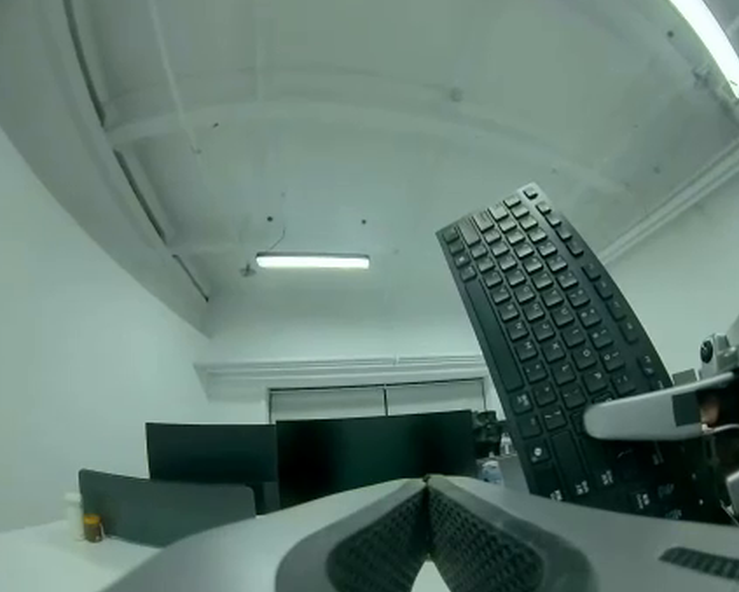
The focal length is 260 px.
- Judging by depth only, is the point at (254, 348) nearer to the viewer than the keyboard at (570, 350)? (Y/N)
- N
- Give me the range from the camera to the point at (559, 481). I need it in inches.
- 4.6 in
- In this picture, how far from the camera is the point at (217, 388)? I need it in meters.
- 3.530 m
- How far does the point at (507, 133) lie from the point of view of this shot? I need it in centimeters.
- 210.2 cm
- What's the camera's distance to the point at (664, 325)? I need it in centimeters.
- 184.2 cm
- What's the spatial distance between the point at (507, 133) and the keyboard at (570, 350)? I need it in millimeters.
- 2737 mm
